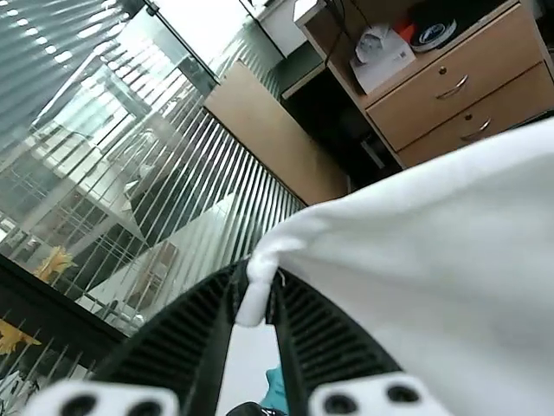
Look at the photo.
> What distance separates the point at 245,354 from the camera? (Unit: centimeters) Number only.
66.3
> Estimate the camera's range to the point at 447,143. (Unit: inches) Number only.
56.2
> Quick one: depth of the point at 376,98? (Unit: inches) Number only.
54.4
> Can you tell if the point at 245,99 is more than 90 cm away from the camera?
yes
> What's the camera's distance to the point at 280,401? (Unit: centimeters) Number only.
48.3
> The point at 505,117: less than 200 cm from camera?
yes
